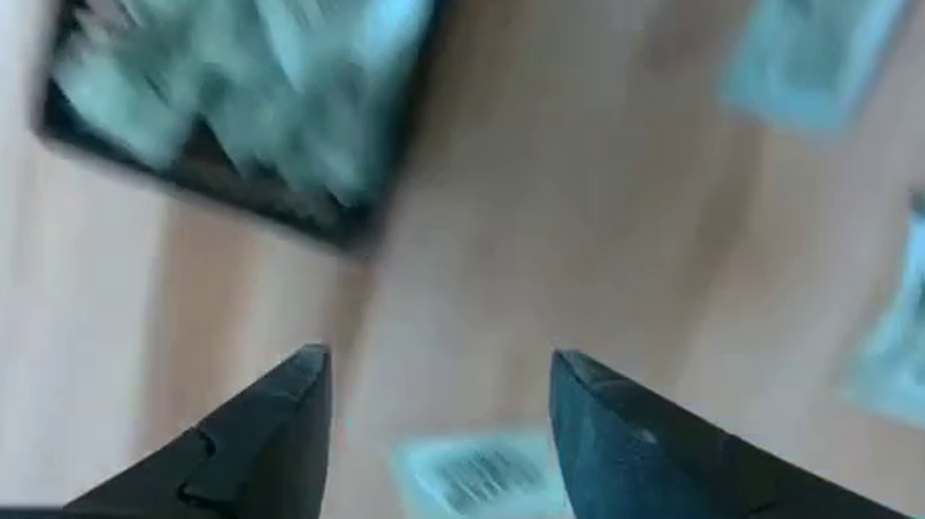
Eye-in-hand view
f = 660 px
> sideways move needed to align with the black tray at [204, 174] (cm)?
6.4 to the left
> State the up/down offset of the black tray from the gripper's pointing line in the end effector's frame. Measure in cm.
1.7 up
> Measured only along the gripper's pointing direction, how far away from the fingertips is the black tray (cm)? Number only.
9.0
